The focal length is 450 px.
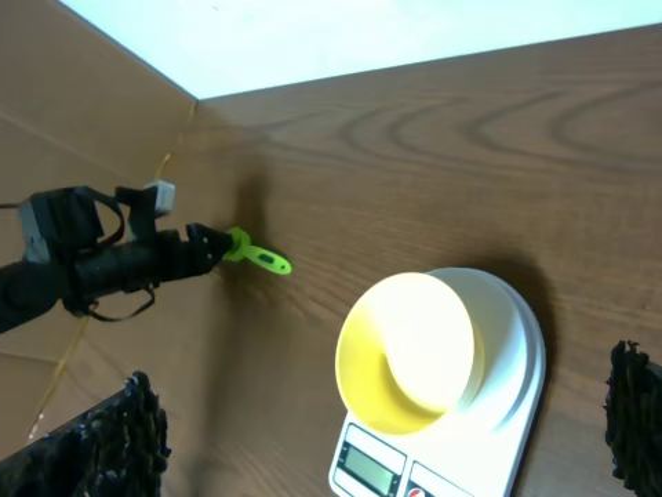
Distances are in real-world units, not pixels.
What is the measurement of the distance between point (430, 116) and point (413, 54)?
3.99 inches

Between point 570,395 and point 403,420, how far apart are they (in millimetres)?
123

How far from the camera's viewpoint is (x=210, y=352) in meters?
0.62

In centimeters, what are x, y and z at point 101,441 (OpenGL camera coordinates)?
(-4.1, -3.5, -8.4)

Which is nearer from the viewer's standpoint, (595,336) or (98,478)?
(98,478)

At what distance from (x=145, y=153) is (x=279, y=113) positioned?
0.36 m

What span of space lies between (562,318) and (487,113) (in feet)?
0.76

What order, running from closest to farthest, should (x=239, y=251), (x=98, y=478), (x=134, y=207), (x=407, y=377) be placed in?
(x=98, y=478)
(x=407, y=377)
(x=134, y=207)
(x=239, y=251)

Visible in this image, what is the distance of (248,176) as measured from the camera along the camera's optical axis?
0.73m

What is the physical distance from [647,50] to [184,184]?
0.76 metres

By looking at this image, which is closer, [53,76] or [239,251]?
[239,251]

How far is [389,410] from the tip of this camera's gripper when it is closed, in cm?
26.4

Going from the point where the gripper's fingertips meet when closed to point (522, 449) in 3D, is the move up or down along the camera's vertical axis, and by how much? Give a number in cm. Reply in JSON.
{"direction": "down", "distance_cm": 10.9}

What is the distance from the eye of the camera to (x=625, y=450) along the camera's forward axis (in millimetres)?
79

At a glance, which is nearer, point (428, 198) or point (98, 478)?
point (98, 478)

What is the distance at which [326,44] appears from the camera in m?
0.61

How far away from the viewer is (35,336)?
0.88m

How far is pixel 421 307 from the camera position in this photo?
351 millimetres

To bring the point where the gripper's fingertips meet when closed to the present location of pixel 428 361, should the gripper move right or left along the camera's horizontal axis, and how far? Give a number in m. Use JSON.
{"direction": "right", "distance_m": 0.069}

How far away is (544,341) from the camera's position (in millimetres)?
336

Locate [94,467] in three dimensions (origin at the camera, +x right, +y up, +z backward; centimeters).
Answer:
(-4.2, -3.9, -8.3)

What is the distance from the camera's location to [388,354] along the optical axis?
37.6 centimetres

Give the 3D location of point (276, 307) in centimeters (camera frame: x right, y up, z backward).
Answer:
(-6.6, -7.2, -56.3)

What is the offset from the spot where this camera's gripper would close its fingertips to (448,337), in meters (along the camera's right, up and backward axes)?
(0.083, -0.034, -0.244)

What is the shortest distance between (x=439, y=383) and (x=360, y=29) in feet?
1.42

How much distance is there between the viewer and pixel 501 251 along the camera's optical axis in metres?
0.39

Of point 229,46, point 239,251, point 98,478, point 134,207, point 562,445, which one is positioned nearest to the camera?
point 98,478
